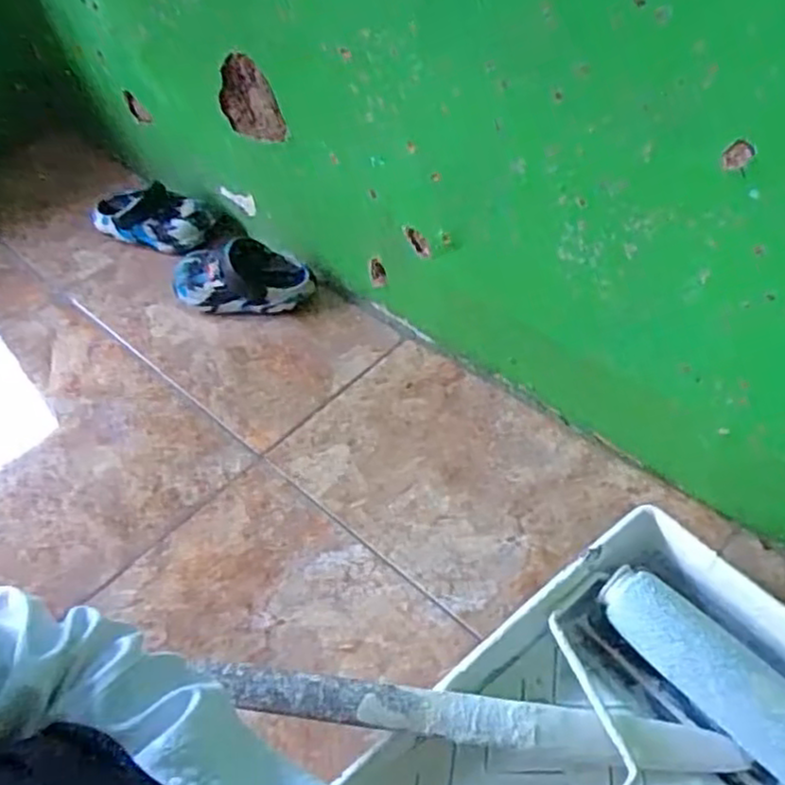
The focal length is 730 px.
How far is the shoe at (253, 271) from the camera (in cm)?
89.2
